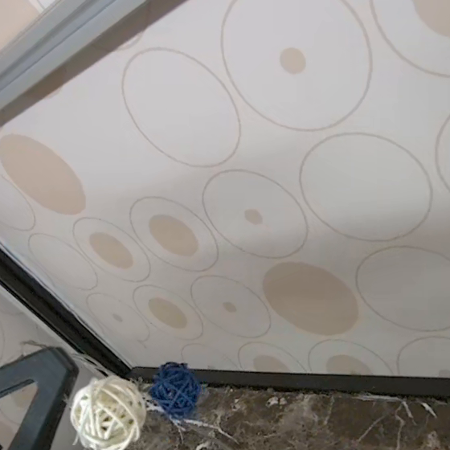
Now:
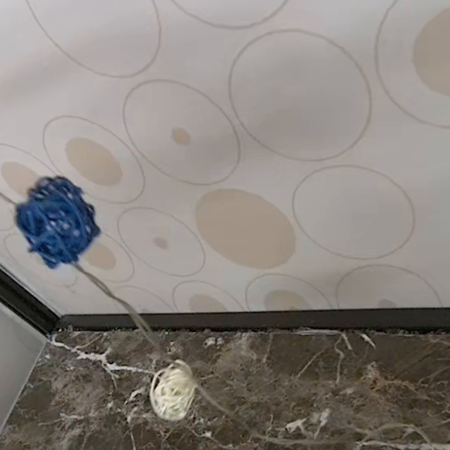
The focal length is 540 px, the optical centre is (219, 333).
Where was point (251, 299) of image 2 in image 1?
[314, 362]
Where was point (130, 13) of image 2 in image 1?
[215, 116]
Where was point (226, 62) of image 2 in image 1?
[297, 157]
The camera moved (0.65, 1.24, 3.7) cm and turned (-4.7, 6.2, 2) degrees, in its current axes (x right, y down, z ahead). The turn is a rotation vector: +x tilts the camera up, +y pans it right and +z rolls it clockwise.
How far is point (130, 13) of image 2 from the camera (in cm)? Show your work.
Match in image 1: (215, 116)
Lens distortion: small, but non-square pixels can throw off triangulation
Depth ~ 37.1 cm
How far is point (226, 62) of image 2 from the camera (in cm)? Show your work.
Match in image 1: (297, 157)
Lens distortion: small, but non-square pixels can throw off triangulation
Depth ~ 37.9 cm
